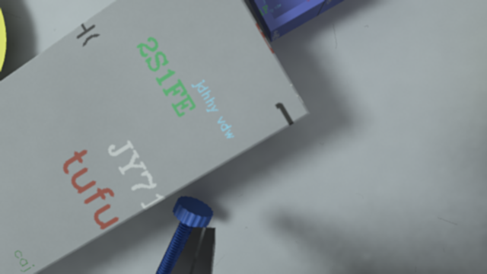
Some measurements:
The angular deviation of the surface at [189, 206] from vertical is 1°.
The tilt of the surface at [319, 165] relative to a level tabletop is 0°.
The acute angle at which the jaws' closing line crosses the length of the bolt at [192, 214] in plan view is 66°.
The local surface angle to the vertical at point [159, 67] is 90°.
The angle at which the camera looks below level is 82°.
